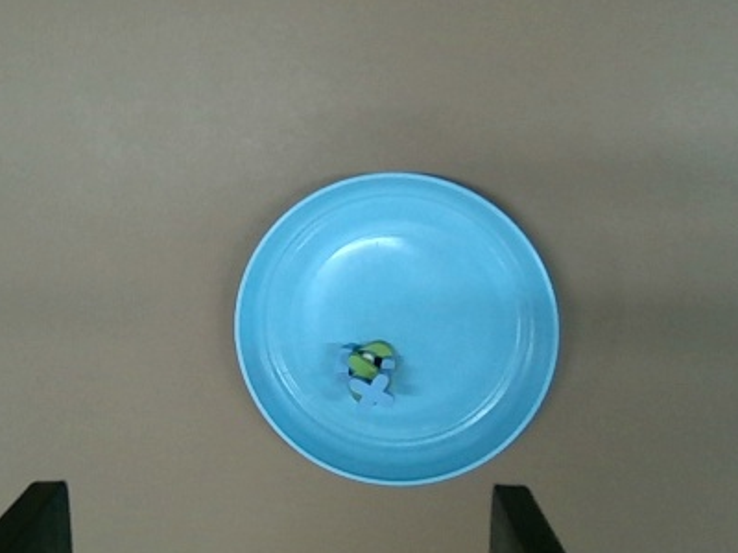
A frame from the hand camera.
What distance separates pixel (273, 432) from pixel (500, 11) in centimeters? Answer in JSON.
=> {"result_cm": 31.2}
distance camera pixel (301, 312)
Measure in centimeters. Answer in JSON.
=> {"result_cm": 47.4}
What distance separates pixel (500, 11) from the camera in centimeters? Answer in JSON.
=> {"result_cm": 43.8}
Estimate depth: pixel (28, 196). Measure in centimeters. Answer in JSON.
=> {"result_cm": 47.7}
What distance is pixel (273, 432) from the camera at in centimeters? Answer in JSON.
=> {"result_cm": 49.4}
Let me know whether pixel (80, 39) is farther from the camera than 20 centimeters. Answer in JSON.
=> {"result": true}
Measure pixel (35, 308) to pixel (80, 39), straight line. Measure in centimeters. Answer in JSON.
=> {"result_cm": 18.8}
